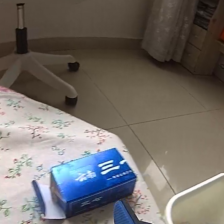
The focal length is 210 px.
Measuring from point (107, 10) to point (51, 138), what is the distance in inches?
48.29

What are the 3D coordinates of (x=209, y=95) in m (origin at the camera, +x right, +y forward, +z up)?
(0.684, 1.336, 0.139)

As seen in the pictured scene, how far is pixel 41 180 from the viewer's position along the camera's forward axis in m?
0.275

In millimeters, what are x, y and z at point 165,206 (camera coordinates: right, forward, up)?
(181, 595, -283)

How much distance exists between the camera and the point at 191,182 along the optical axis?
70.4 centimetres

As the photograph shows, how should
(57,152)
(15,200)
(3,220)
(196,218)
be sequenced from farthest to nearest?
1. (196,218)
2. (57,152)
3. (15,200)
4. (3,220)

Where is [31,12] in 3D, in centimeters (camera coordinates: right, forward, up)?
(-42.6, 108.4, 61.2)

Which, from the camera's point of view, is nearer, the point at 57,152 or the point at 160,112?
the point at 57,152

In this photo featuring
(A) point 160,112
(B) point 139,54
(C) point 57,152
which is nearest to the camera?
(C) point 57,152

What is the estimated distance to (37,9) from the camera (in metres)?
1.088

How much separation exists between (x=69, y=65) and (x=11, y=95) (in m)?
0.692

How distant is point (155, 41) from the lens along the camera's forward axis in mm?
1352

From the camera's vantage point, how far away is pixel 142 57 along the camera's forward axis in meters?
1.491

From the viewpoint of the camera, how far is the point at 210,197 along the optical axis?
1.262 ft

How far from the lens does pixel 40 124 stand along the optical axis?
391mm

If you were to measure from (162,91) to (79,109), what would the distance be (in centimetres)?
53.1

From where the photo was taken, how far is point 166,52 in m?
1.386

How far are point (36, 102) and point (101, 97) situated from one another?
0.516 meters

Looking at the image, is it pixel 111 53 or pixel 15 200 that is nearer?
pixel 15 200

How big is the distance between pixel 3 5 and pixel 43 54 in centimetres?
44.4

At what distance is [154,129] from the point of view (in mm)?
876

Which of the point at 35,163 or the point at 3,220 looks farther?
the point at 35,163

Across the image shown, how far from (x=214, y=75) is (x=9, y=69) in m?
1.648
